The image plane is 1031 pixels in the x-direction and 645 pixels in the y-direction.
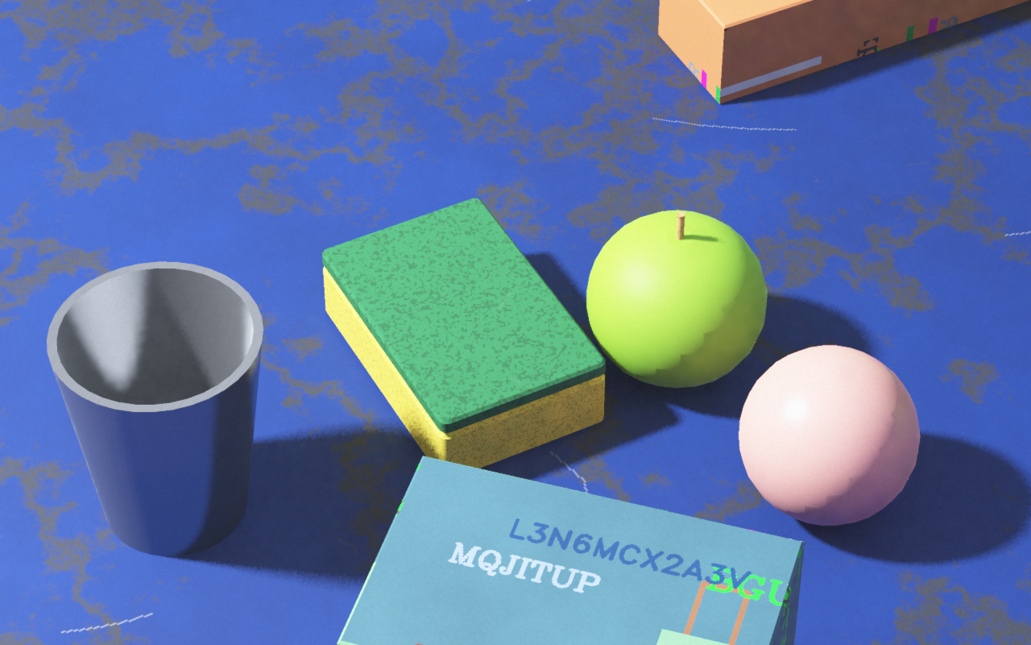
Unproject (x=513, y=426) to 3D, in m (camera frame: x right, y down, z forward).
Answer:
(-0.001, 0.034, 0.912)

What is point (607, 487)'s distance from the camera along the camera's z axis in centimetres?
91.4

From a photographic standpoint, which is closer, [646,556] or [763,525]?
[646,556]

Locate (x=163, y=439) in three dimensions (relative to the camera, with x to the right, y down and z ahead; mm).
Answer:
(-105, 35, 845)

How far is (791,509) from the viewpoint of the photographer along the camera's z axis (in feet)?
2.889

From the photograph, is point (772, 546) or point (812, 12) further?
point (812, 12)

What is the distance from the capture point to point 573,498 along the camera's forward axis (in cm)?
80.2

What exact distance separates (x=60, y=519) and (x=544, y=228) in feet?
0.686

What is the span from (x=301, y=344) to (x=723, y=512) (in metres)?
0.160

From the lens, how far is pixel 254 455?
925 mm

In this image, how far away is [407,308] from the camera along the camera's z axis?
3.061ft

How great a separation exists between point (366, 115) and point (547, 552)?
0.999 ft

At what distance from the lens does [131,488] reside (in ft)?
2.842

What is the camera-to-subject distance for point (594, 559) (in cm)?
78.6

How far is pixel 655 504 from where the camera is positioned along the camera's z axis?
2.982 feet

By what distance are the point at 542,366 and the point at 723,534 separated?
13.9cm
